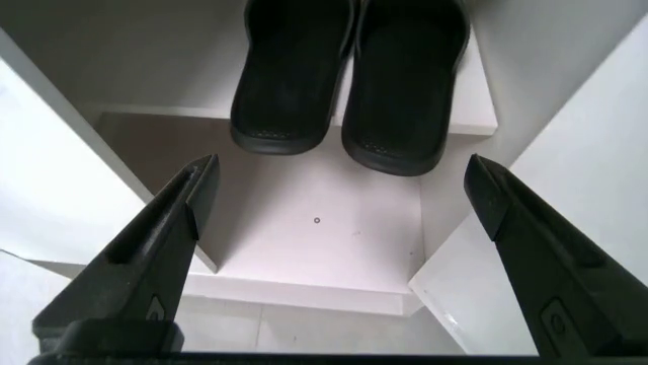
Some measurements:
Input: Can you tell how far the slippers located at (398, 81) is from the camera? Round it. Spell it out.
Output: twenty-one centimetres
Input: In the actual world, the point at (298, 143) is how far from the slippers located at (398, 81)? Round it. Spell it out.
Output: seven centimetres
Input: Pick the nearer of the point at (362, 79) and the point at (492, 184).
Output: the point at (492, 184)
